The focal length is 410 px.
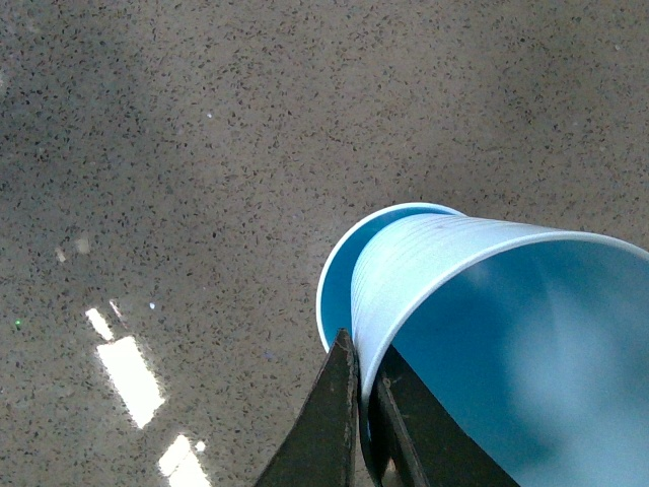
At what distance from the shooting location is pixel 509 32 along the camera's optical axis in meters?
0.228

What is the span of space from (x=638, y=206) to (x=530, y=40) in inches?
4.64

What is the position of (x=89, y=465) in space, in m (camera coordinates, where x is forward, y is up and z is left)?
(0.221, -0.120, 0.130)

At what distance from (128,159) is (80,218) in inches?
1.60

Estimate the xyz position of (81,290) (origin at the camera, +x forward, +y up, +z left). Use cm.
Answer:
(21.6, -2.3, 13.1)

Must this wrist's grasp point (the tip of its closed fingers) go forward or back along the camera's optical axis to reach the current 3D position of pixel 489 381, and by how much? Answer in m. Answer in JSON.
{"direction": "forward", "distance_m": 0.042}

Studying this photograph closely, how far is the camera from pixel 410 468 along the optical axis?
6.3 centimetres

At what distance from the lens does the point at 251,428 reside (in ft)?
0.742

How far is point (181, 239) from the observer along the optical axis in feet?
0.718

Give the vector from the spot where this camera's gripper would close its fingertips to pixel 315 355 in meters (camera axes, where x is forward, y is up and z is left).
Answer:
(0.127, -0.038, 0.013)

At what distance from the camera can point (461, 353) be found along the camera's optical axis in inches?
6.04

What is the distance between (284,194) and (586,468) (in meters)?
0.172

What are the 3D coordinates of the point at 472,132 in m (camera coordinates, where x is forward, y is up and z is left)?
(0.229, 0.066, -0.084)

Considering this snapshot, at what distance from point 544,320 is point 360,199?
11.7 centimetres

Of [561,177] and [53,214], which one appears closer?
[53,214]

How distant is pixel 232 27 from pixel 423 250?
0.182 metres

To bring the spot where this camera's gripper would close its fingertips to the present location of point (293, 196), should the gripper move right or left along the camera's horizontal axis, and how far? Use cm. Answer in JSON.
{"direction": "left", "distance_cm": 2.5}

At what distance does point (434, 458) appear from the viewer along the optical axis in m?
0.061

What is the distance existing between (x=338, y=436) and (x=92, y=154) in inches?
8.28

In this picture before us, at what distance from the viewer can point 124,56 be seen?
0.696 ft

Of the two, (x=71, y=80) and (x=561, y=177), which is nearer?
(x=71, y=80)

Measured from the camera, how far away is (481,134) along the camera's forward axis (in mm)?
229

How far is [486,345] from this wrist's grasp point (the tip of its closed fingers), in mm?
74

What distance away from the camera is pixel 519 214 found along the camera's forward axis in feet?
0.765
